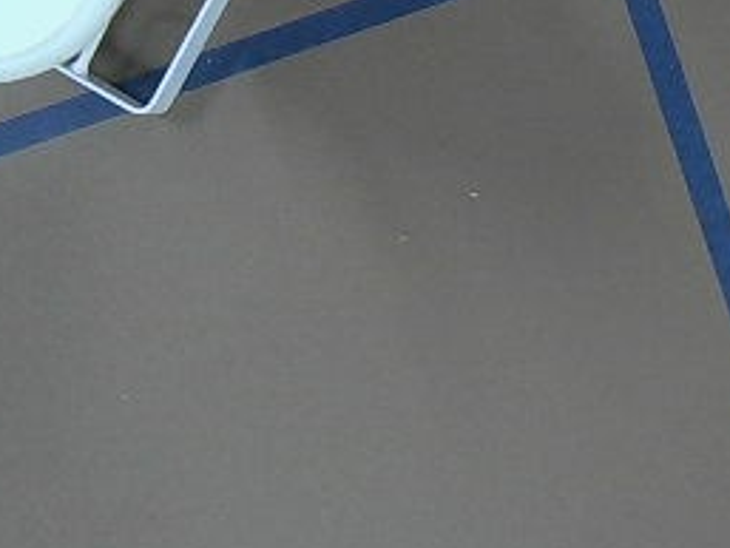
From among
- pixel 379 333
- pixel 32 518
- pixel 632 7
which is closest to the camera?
pixel 632 7

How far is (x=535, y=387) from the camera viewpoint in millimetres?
407

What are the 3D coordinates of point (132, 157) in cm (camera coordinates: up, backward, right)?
(3.7, -42.4, -7.2)

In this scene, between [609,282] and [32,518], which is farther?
[32,518]

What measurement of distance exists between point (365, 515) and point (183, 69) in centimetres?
14.9

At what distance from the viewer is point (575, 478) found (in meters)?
0.41

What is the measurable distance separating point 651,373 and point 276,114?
140mm

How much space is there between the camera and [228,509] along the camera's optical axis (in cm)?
43.0

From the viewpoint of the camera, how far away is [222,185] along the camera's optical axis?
1.376ft

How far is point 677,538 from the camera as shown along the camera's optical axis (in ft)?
1.32

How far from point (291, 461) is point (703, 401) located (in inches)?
5.10

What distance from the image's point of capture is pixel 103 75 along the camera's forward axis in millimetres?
422

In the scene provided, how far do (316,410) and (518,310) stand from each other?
0.07 meters

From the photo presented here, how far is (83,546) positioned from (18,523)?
2.2 centimetres

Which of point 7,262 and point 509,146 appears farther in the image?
point 7,262

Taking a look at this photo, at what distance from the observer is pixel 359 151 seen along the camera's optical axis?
0.41m

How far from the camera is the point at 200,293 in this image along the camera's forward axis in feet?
1.39

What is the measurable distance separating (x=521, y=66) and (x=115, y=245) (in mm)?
139

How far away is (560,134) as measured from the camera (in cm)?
39.8

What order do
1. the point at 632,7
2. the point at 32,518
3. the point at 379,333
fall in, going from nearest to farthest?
the point at 632,7 < the point at 379,333 < the point at 32,518

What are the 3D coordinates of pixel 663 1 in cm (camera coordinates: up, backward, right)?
(8.2, -38.7, 8.9)

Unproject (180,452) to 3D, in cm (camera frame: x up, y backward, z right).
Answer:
(-5.6, -43.1, -5.7)

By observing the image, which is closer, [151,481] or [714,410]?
[714,410]
